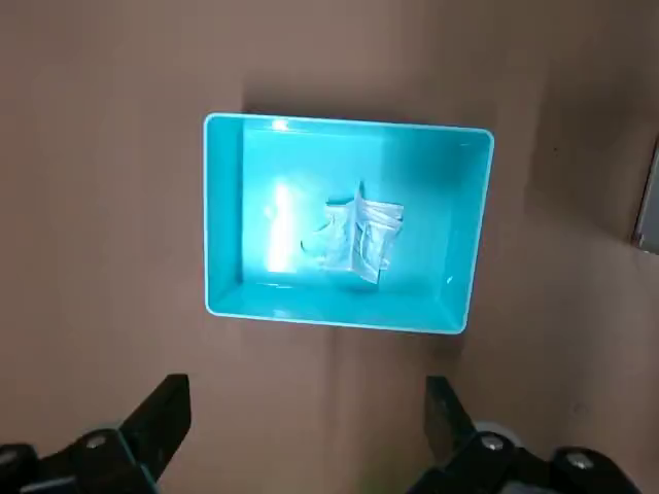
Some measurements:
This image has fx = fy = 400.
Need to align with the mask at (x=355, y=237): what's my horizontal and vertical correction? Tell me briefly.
It needs 3.6 cm to the right and 2.0 cm up.
